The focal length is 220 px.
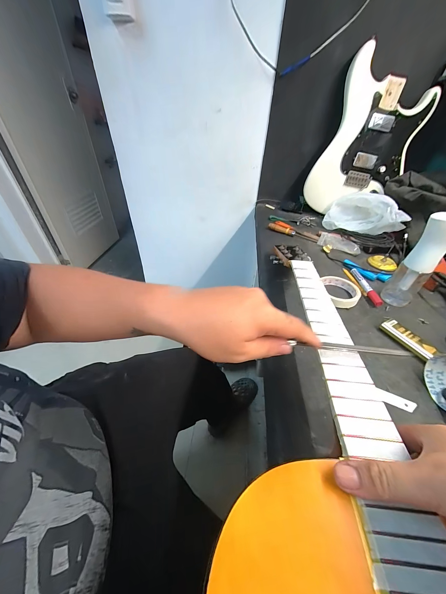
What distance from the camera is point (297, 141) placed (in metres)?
0.861

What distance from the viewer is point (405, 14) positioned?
0.542 m

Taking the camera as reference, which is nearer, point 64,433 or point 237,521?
point 237,521

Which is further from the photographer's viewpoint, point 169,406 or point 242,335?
point 169,406

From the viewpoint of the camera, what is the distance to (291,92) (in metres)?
0.720

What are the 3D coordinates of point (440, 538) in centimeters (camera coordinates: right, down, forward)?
(15.3, 17.0, 15.3)

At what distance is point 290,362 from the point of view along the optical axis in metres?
0.367

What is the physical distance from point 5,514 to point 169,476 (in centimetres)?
32.7

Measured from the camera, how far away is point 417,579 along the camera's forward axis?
0.138 metres

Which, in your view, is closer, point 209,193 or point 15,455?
point 15,455

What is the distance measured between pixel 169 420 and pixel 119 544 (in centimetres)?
19.7

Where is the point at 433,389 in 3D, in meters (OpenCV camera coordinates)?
(0.328, 0.145, 0.339)

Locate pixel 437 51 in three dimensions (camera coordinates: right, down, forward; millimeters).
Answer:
(595, -681, 602)

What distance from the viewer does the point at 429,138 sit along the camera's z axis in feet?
2.258

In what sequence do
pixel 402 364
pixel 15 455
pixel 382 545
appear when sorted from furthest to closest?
pixel 402 364, pixel 15 455, pixel 382 545

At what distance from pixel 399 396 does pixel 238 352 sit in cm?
30.0

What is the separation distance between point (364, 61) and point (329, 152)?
22.0 centimetres

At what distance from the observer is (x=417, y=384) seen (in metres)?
0.352

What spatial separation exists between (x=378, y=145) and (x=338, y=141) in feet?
0.399

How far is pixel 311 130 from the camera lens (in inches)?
32.37

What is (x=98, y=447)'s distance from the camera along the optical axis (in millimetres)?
334

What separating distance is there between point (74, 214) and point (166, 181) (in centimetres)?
73.3

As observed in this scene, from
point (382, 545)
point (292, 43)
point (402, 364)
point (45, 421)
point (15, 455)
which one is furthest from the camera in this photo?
point (292, 43)
